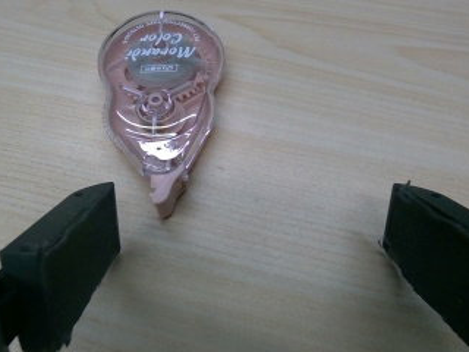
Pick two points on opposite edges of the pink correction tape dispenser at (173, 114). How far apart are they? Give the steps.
Actual size ≈ 4.0 cm
Edge pixels: (106, 102), (212, 122)
Size in the image = √((212 - 106)² + (122 - 102)²) = 108 px
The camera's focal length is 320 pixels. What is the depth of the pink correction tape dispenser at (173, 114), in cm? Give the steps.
Depth = focal length · actual size / size in the image = 320 · 4.0 / 108 = 11.9 cm
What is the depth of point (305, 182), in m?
0.115
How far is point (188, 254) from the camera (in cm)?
10.3
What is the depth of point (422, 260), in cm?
7.4
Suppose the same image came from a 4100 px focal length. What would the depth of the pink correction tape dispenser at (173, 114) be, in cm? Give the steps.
Depth = focal length · actual size / size in the image = 4100 · 4.0 / 108 = 151.9 cm
